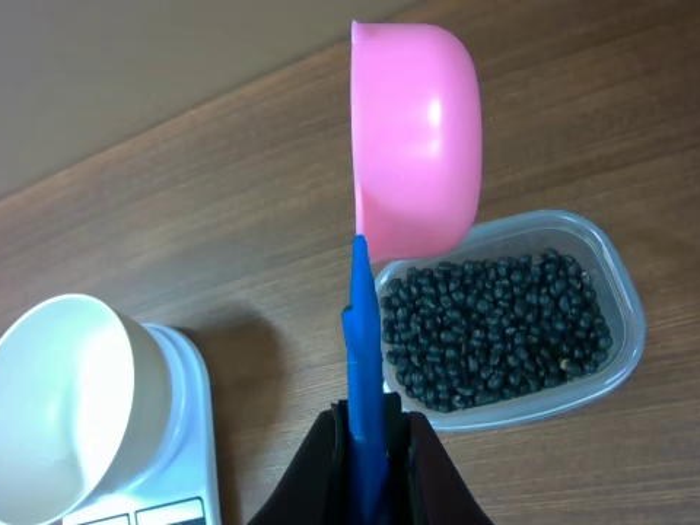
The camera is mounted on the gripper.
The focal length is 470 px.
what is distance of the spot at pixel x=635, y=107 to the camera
I'd estimate 36.2 cm.
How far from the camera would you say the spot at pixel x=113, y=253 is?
That's 53.3 cm.
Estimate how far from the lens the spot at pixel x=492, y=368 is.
Depth: 29.3 cm.
